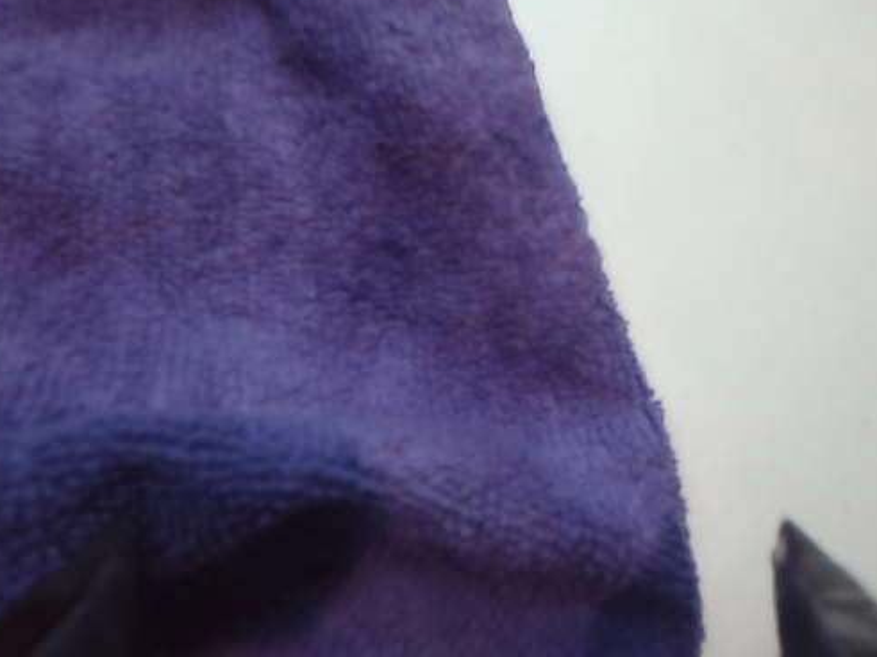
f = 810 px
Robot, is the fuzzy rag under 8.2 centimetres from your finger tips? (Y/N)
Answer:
Y
